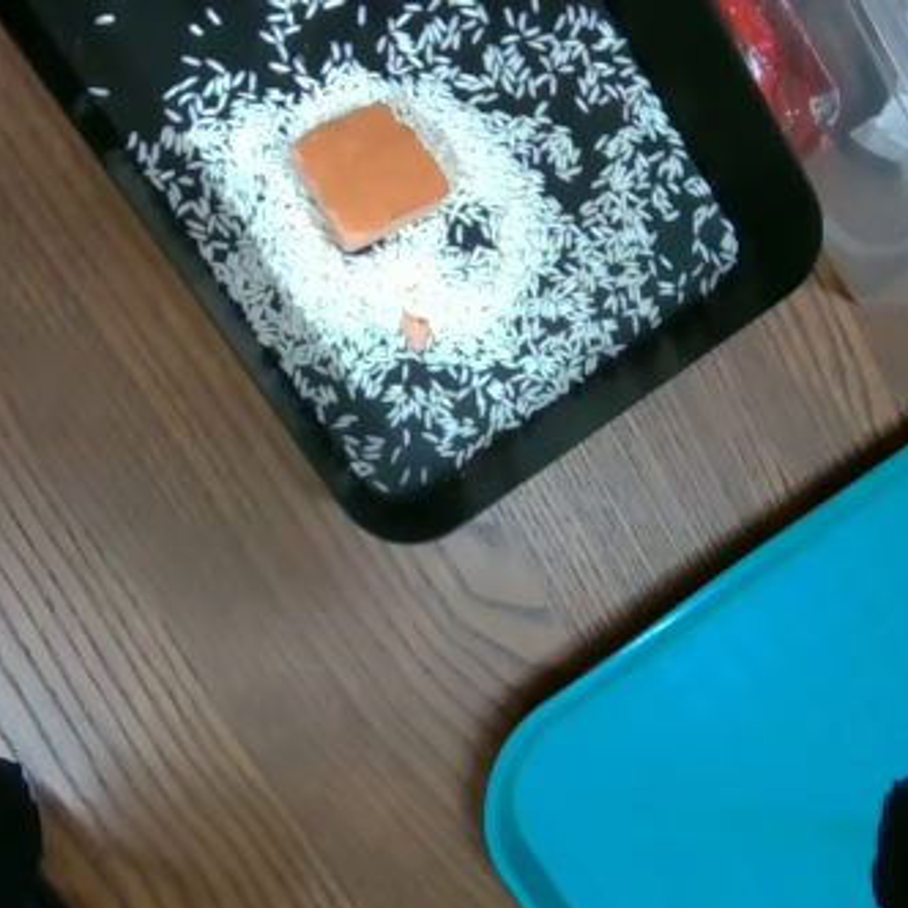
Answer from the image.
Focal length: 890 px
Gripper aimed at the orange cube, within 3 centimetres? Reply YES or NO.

NO.

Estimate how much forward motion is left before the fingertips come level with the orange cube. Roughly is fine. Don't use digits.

Twenty-three centimetres.

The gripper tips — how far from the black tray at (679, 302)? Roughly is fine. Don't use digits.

Twenty-seven centimetres.

